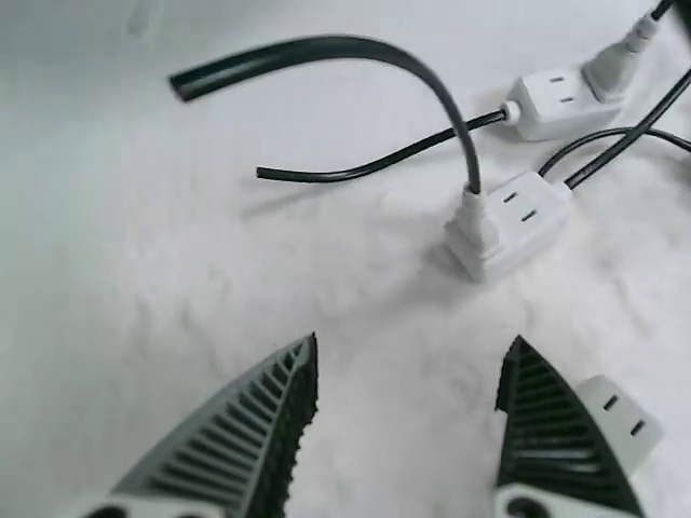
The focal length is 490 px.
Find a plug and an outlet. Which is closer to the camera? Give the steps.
Plug: pixel (500, 227), depth: about 20.2 cm
Outlet: pixel (551, 103), depth: about 22.7 cm
Comparison: 20.2 < 22.7
Answer: plug
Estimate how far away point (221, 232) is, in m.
0.24
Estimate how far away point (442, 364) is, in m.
0.21
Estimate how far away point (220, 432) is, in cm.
9.0
